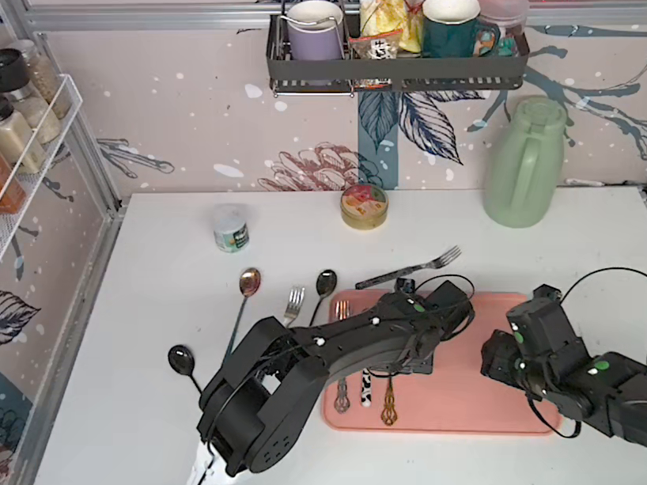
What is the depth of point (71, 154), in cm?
113.6
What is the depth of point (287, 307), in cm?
105.3
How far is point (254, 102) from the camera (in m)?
1.124
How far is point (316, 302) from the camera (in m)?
1.051
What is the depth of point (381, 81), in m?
0.881
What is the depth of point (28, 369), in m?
1.000
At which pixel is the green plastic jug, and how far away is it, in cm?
(520, 180), 103.1 cm
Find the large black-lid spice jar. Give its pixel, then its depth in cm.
(5, 70), 79.6 cm
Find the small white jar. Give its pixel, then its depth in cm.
(229, 222), 111.1 cm
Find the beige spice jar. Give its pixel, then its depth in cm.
(4, 130), 77.0 cm
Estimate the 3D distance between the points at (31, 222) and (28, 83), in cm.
27.9
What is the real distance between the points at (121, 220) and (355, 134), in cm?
52.7
